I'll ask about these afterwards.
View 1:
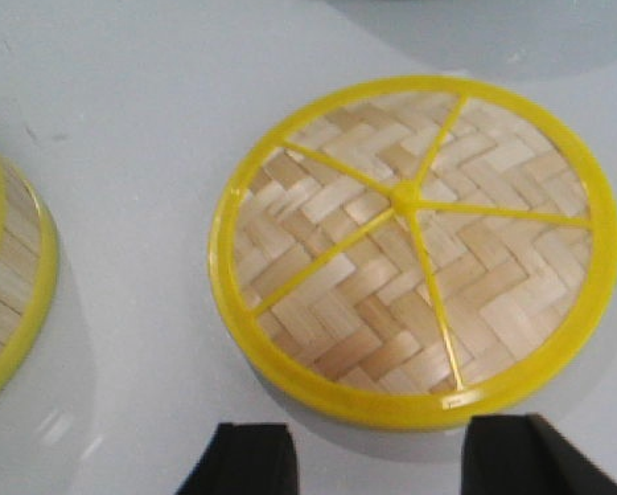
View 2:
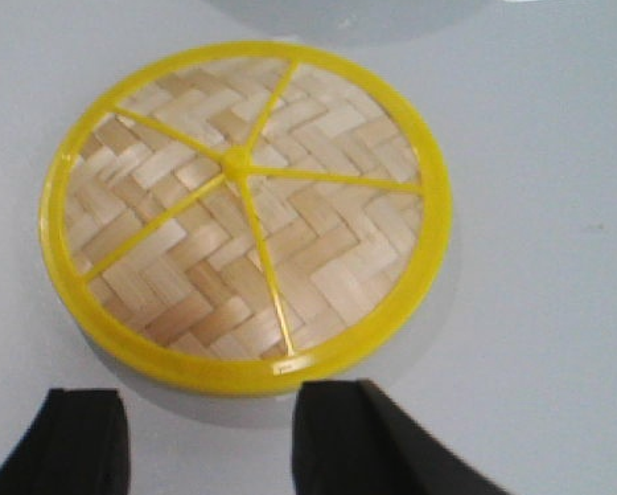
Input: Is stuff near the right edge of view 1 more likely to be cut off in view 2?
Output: no
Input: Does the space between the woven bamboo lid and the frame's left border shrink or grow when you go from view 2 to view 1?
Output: grow
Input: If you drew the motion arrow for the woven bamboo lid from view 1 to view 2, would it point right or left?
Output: left
